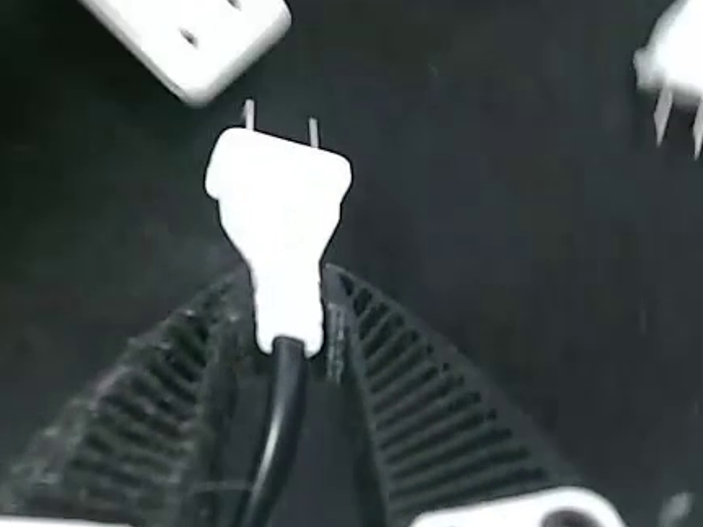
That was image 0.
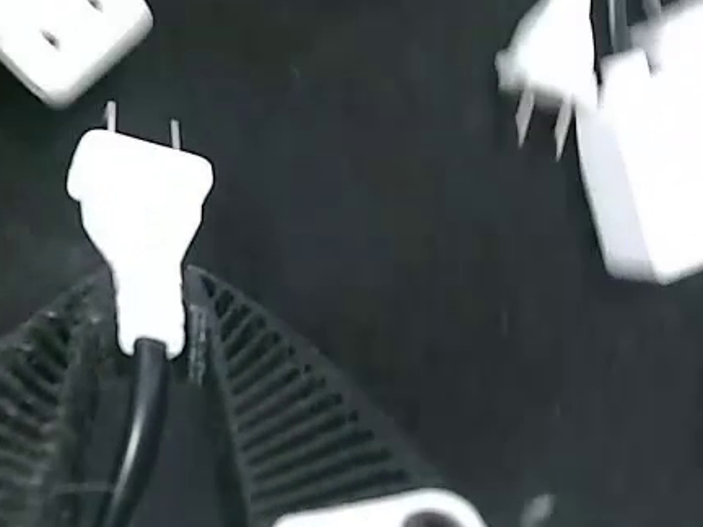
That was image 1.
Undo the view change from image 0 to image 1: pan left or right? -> left
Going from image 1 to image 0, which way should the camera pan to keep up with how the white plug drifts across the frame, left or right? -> right
